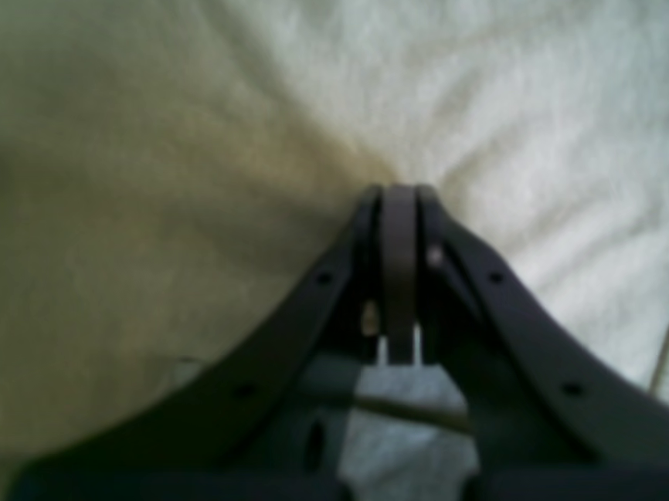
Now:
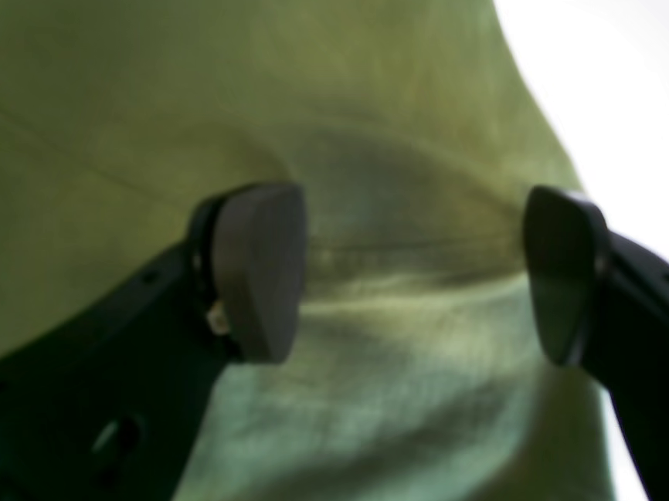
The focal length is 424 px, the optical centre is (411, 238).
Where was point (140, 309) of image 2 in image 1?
on the gripper
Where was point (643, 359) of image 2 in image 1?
on the gripper
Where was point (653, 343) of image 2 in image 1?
on the gripper
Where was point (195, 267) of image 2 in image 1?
on the gripper
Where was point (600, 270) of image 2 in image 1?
on the gripper
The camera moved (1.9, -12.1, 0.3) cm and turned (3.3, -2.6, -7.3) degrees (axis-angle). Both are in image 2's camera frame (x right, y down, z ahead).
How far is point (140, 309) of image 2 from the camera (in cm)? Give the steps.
In image 1: it moves with the camera, so can't triangulate
Depth ≈ 6.5 cm
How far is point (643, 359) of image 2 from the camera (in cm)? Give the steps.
In image 1: it moves with the camera, so can't triangulate
Depth ≈ 7.0 cm
